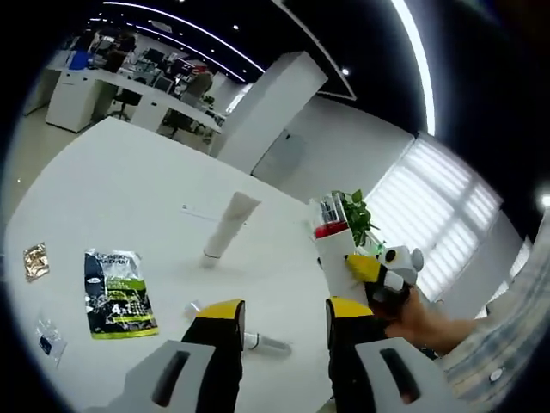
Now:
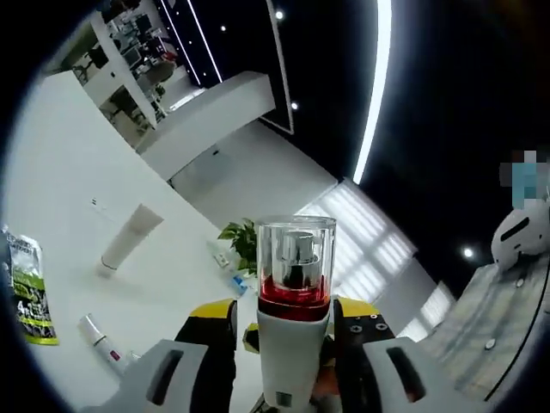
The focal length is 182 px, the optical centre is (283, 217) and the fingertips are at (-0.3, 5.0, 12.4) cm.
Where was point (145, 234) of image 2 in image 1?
[245, 219]
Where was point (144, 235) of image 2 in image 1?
[244, 220]
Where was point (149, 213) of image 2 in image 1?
[245, 199]
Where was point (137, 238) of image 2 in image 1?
[238, 223]
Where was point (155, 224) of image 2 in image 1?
[252, 208]
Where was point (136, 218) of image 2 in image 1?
[233, 207]
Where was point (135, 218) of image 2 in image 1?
[232, 207]
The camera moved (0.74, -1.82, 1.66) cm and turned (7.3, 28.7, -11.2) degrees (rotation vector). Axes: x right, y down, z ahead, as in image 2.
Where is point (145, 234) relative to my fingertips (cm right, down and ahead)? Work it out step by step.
Match in image 1: (245, 219)
Lens distortion: too large to triangulate
Depth ≈ 24.4 cm
Right of the camera ≈ -23.4 cm
Down from the camera ≈ 2.9 cm
From the fingertips = (right, down, depth) - fingertips = (-23.4, 2.9, 24.4) - (-0.3, 5.0, 12.4) = (-23.1, -2.1, 12.0) cm
Between the fingers? no
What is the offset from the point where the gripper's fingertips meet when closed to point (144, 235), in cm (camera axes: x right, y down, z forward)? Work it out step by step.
Match in image 1: (244, 220)
Lens distortion: too large to triangulate
Depth ≈ 24.3 cm
Right of the camera ≈ -23.6 cm
Down from the camera ≈ 3.0 cm
From the fingertips = (right, down, depth) - fingertips = (-23.6, 3.0, 24.3) - (-0.3, 5.0, 12.4) = (-23.3, -2.0, 11.9) cm
Between the fingers? no
